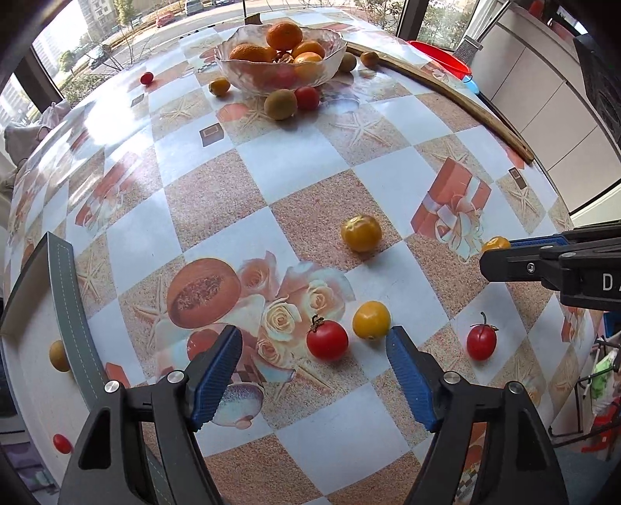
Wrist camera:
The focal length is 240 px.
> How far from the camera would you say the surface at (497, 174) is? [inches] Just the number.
6.9
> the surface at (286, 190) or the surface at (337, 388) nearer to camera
surface at (337, 388)
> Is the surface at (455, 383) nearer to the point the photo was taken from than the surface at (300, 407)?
yes
